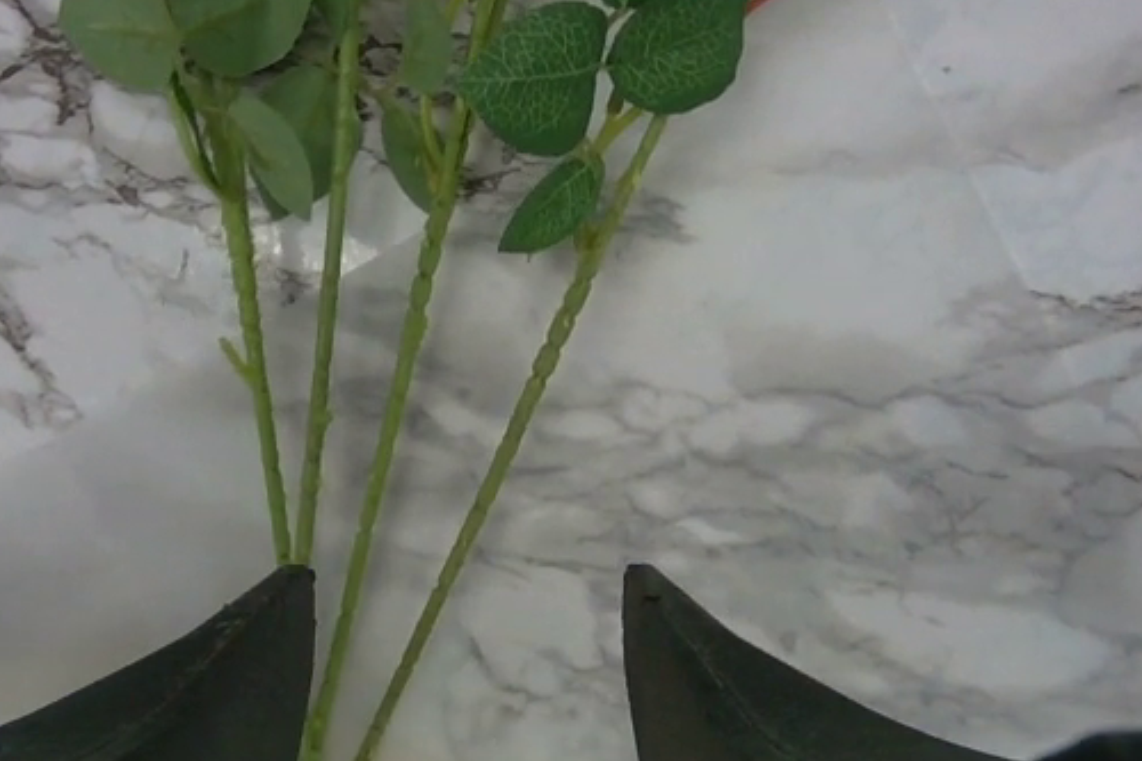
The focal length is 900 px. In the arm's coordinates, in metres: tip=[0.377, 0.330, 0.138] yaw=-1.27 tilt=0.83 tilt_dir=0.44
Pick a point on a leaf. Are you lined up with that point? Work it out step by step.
Leaf: at (528, 85)
Spot straight below the gripper: (542, 514)
Offset right in the image ≈ 0.006 m
Offset up in the image ≈ 0.099 m
Image right, in the arm's axes = (cos(yaw), sin(yaw)) = (cos(-1.27), sin(-1.27)) = (0.296, -0.955)
Image up, in the arm's axes = (-sin(yaw), cos(yaw)) = (0.955, 0.296)
Move = offset right · image right + offset up · image up = 0.006 · (0.296, -0.955) + 0.099 · (0.955, 0.296) = (0.096, 0.024) m
New position = tip + move = (0.377, 0.330) + (0.096, 0.024) = (0.473, 0.354) m
Distance to move = √(0.096² + 0.024²) = 0.099 m
Lined up (within 0.02 m)? 0.099 ≥ 0.02, so no
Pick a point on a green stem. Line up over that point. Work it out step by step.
Green stem: at (594, 247)
Spot straight below the gripper: (542, 514)
Offset right in the image ≈ 0.017 m
Offset up in the image ≈ 0.072 m
Image right, in the arm's axes = (cos(yaw), sin(yaw)) = (cos(-1.27), sin(-1.27)) = (0.296, -0.955)
Image up, in the arm's axes = (-sin(yaw), cos(yaw)) = (0.955, 0.296)
Move = offset right · image right + offset up · image up = 0.017 · (0.296, -0.955) + 0.072 · (0.955, 0.296) = (0.074, 0.005) m
New position = tip + move = (0.377, 0.330) + (0.074, 0.005) = (0.451, 0.335) m
Distance to move = √(0.074² + 0.005²) = 0.074 m
Lined up before the move (within 0.02 m)? 0.074 ≥ 0.02, so no
